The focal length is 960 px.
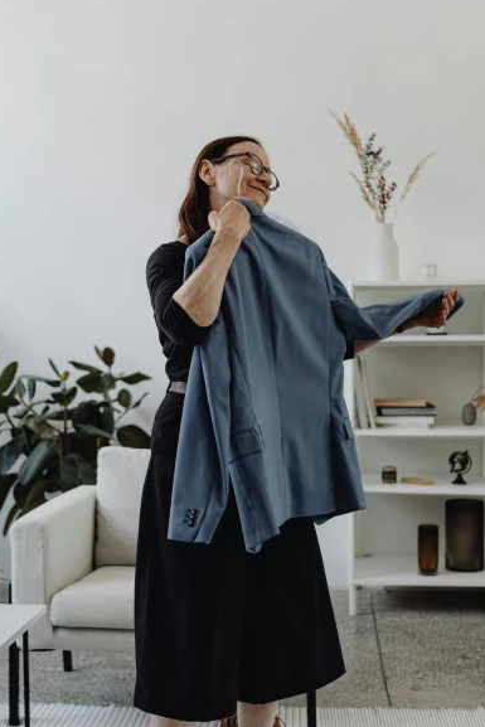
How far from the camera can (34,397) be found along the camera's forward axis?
429 cm

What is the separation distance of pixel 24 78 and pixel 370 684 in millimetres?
3003

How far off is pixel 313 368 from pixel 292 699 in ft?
4.57

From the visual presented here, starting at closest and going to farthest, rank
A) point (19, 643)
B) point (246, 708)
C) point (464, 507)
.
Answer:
point (246, 708) → point (19, 643) → point (464, 507)

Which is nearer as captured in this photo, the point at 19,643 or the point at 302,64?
the point at 19,643

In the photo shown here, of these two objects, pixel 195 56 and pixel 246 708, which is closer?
pixel 246 708

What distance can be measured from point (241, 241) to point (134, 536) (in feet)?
4.74

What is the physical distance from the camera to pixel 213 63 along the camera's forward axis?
4245 mm

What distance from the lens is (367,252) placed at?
4.21m

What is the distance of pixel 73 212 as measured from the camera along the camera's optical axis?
4327 millimetres

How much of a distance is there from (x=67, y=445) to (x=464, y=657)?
176cm

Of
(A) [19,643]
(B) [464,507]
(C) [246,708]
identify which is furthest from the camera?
(B) [464,507]

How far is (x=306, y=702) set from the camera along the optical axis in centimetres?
270

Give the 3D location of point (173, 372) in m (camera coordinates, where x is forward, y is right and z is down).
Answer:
(1.95, -0.14, 0.02)

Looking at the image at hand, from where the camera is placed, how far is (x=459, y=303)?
6.80 feet

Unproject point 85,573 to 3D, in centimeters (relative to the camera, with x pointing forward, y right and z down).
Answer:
(295, -49, 65)

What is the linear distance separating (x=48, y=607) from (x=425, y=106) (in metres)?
2.68

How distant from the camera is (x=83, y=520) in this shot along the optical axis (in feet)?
9.69

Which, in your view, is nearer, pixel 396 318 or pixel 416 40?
pixel 396 318

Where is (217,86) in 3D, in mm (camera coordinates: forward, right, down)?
(4246, -111, -1213)

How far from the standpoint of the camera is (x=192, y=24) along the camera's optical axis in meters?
4.26

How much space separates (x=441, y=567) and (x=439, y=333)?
0.98 meters

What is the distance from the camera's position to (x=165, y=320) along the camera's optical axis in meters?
1.80
